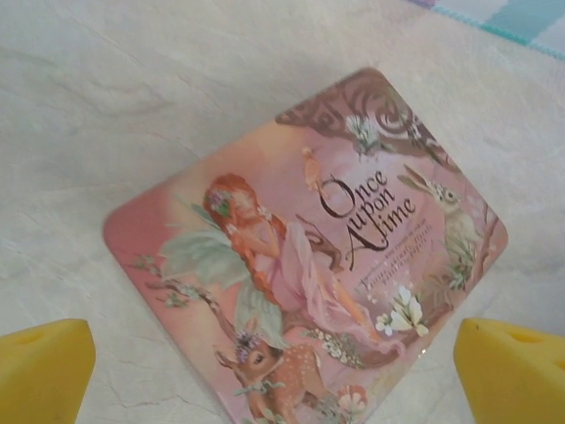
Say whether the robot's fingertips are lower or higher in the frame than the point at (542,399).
higher

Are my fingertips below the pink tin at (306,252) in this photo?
yes

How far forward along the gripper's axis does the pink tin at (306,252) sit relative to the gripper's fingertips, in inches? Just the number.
5.1

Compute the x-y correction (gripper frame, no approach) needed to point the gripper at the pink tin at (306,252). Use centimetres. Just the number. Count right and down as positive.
(2.1, 6.3)

